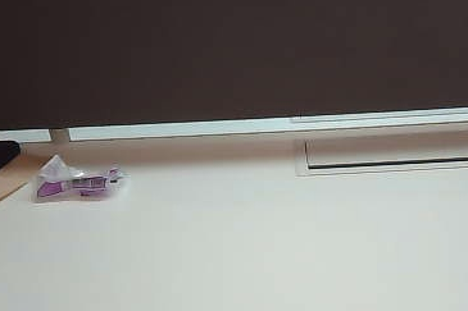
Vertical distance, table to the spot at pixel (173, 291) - 0 mm
